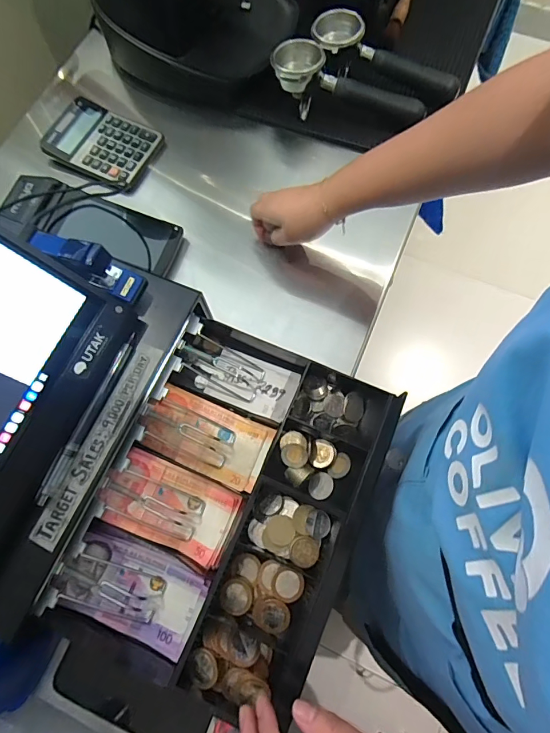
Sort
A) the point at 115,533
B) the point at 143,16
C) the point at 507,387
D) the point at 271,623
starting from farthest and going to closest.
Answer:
the point at 143,16
the point at 115,533
the point at 271,623
the point at 507,387

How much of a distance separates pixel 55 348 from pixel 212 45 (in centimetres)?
49.4

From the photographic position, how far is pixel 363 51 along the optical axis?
22.49 inches

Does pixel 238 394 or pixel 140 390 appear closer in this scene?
pixel 140 390

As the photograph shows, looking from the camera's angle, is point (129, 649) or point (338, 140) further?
point (338, 140)

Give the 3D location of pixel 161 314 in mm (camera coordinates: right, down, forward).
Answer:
(-113, -52, 408)

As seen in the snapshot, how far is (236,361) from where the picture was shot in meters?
0.45

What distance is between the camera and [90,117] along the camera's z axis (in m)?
0.60

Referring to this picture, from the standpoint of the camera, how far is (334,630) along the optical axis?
1107 mm

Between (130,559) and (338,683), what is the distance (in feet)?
3.16

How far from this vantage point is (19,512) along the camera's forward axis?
0.34 meters

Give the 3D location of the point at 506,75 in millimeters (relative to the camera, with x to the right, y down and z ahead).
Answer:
(168, -211, 298)

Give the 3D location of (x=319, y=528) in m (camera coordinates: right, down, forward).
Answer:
(0.040, 0.147, 0.372)

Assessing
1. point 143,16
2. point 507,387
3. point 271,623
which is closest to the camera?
point 507,387

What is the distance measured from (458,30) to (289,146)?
0.45 m

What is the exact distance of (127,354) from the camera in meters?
0.39

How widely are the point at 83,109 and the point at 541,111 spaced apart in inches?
23.70

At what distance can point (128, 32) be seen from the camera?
570 millimetres

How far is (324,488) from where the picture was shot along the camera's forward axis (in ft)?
1.30

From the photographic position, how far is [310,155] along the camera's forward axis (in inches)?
24.74

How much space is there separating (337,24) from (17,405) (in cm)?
64.2

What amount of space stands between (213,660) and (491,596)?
9.22 inches
